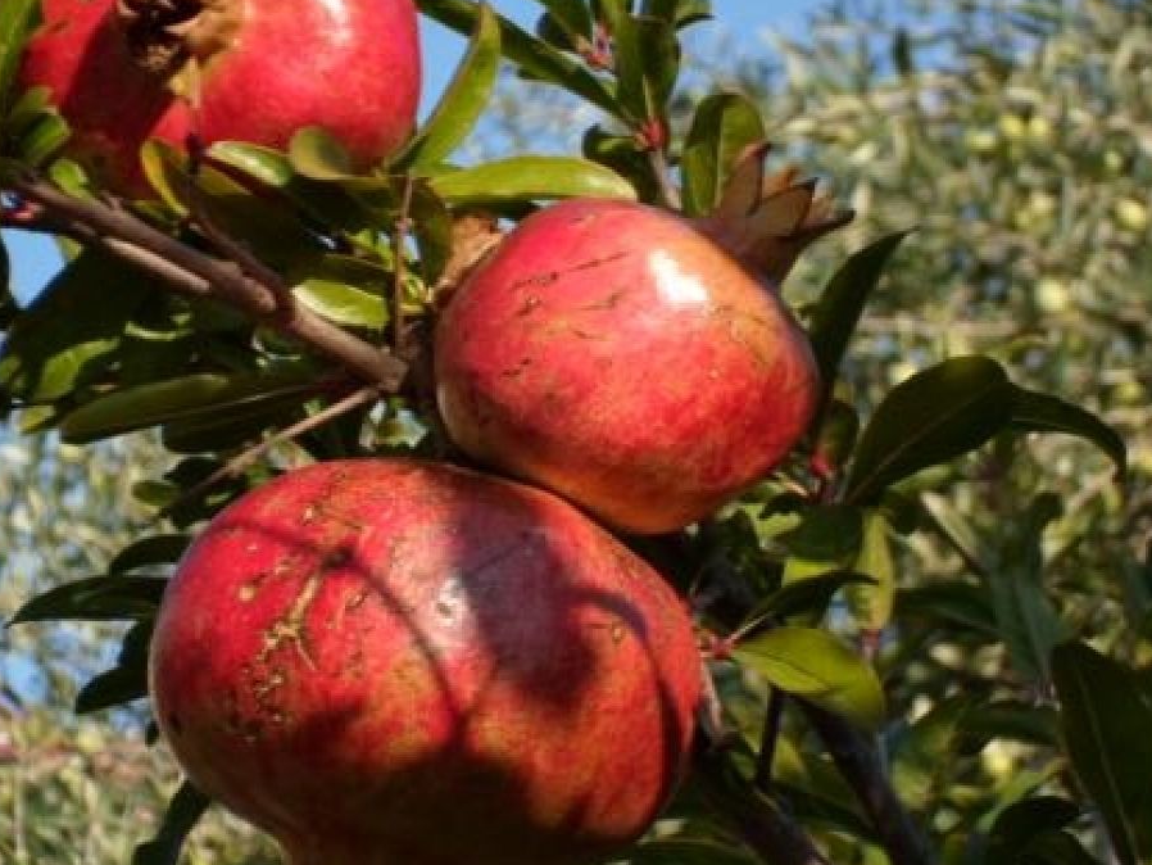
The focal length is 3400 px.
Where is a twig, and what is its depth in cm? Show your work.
Location: (218, 280)
Endpoints: (18, 184), (406, 377)
Size in pixels = √((406 - 18)² + (377 - 184)²) = 433 px
True size ≈ 9.3 cm
Distance = focal length × true size / size in pixels = 3400 × 9.3 / 433 = 73.0 cm
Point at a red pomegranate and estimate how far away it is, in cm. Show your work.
Location: (222, 23)
Endpoints: (45, 13), (416, 34)
Size in pixels = √((416 - 45)² + (34 - 13)²) = 372 px
True size ≈ 8.3 cm
Distance = focal length × true size / size in pixels = 3400 × 8.3 / 372 = 75.9 cm
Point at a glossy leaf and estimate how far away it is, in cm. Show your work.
Location: (184, 402)
Endpoints: (60, 425), (317, 375)
Size in pixels = √((317 - 60)² + (425 - 375)²) = 262 px
True size ≈ 5.9 cm
Distance = focal length × true size / size in pixels = 3400 × 5.9 / 262 = 76.6 cm
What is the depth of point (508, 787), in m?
0.70
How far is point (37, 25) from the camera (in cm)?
74.3
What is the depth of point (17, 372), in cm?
80.6
